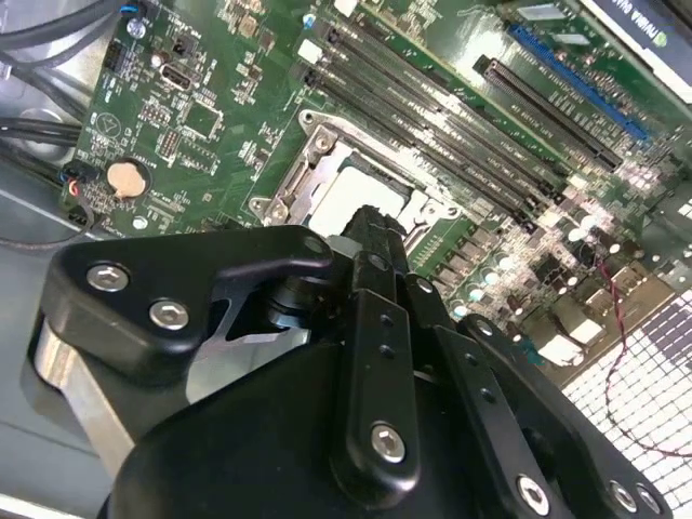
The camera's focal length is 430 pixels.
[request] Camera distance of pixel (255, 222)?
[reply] That's 24.5 cm.
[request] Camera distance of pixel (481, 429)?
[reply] That's 7.3 cm.
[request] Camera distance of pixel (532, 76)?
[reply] That's 20.6 cm.
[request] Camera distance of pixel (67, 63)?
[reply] That's 21.7 cm.
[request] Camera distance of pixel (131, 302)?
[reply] That's 6.9 cm.
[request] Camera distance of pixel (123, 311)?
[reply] That's 6.6 cm.
